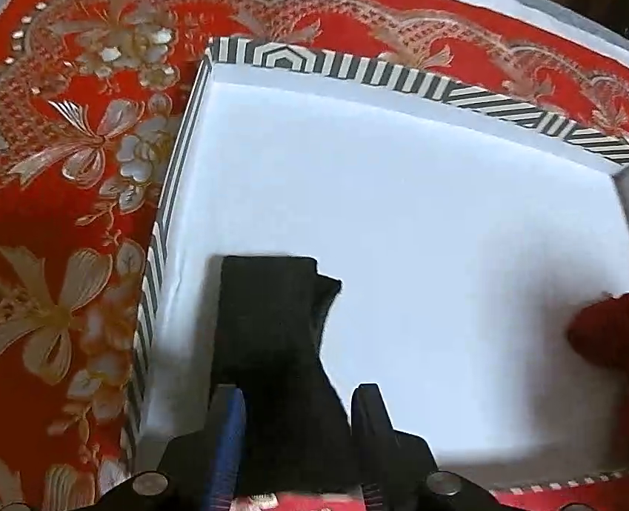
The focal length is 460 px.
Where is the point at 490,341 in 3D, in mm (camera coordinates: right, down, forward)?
(93, 44, 224)

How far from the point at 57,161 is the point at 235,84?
117 mm

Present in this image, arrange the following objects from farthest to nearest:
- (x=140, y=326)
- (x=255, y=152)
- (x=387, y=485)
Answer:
(x=255, y=152)
(x=140, y=326)
(x=387, y=485)

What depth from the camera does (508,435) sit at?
0.667ft

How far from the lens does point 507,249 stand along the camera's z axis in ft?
0.83

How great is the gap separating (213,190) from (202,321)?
0.232 ft

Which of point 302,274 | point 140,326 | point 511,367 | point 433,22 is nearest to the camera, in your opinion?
point 140,326

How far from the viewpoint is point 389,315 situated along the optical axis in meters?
0.22

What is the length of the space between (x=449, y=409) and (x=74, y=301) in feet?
0.61

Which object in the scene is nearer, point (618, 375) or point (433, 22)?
point (618, 375)

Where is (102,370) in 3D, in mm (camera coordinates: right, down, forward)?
(-94, 50, 182)

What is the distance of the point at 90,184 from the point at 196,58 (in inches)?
4.59

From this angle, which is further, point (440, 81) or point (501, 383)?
point (440, 81)

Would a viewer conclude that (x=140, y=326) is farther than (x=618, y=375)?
No

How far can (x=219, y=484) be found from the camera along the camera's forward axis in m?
0.08

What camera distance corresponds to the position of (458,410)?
20.4 cm

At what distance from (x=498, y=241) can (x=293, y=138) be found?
13.4 centimetres

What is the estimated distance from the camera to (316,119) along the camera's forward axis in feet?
0.87

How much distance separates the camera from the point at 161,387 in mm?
182

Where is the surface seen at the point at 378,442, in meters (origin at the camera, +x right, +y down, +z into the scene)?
(0.014, 0.041, 0.093)

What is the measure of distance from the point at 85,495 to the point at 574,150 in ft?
1.22

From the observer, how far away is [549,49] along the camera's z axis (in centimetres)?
39.0

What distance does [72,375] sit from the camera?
17.8 cm
